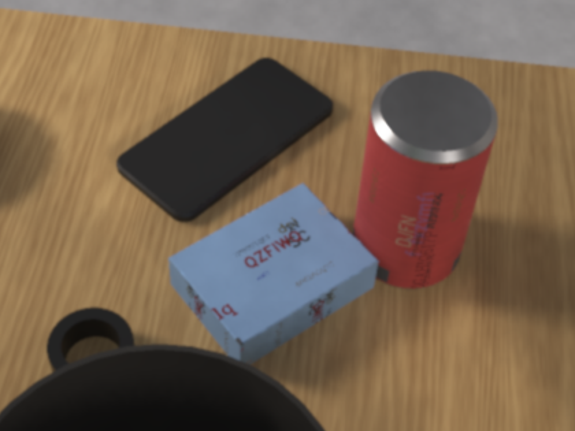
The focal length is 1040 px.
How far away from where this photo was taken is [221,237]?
60.3cm

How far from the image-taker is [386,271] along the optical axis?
608 millimetres

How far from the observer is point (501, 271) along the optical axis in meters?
0.63

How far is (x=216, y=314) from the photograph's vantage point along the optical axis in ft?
1.87

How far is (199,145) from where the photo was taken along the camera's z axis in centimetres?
67.3

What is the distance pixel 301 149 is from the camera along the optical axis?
2.248 feet

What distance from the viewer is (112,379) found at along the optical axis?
0.49 metres

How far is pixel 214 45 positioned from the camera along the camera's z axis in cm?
74.3

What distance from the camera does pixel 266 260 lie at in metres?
0.59
